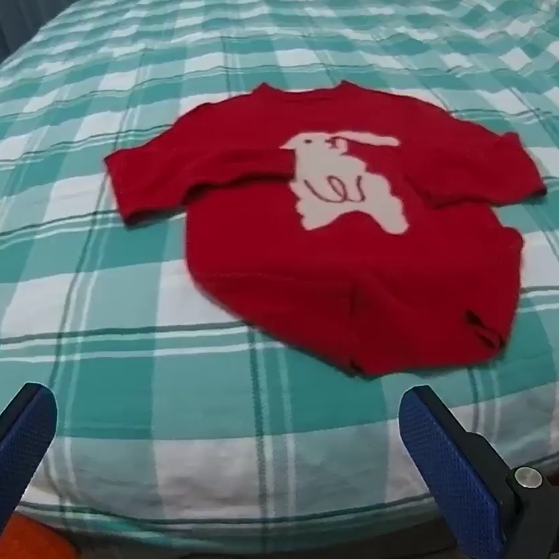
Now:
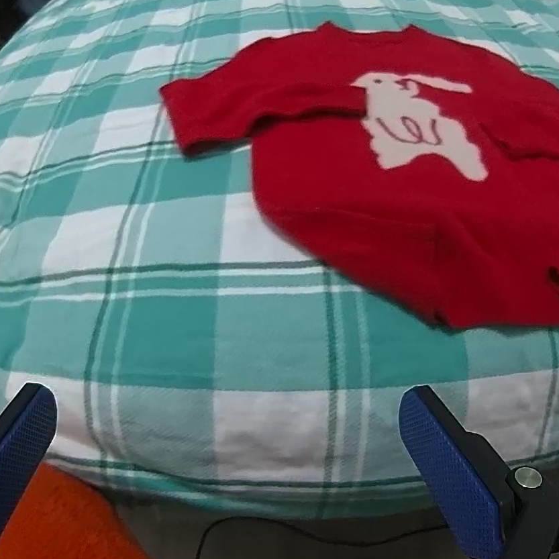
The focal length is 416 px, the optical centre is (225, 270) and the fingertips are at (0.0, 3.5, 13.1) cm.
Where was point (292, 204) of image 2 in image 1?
[221, 270]
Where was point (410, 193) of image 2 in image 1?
[330, 252]
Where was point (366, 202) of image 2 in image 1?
[288, 264]
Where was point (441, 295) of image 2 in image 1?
[357, 346]
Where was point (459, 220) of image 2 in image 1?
[375, 276]
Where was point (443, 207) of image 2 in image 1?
[361, 263]
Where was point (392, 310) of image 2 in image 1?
[312, 362]
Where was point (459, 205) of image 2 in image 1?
[376, 261]
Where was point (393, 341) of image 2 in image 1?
[313, 390]
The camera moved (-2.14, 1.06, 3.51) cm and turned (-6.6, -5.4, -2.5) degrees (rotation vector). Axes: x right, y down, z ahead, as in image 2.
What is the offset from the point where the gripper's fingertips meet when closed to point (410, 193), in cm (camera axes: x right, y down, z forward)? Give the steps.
In image 1: (330, 252)
Lens distortion: too large to triangulate
Estimated depth ≈ 30.2 cm
Right of the camera ≈ 14.6 cm
Down from the camera ≈ -6.0 cm
From the fingertips = (right, down, depth) − fingertips = (14.6, -6.0, 30.2) − (0.0, 3.5, 13.1) = (14.6, -9.5, 17.1) cm
If I closed now, would that point be between the fingertips? no
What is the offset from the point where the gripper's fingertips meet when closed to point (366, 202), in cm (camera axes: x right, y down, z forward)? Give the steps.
In image 1: (288, 264)
Lens distortion: too large to triangulate
Estimated depth ≈ 30.5 cm
Right of the camera ≈ 10.8 cm
Down from the camera ≈ -5.2 cm
From the fingertips = (right, down, depth) − fingertips = (10.8, -5.2, 30.5) − (0.0, 3.5, 13.1) = (10.8, -8.7, 17.4) cm
If I closed now, would that point be between the fingertips? no
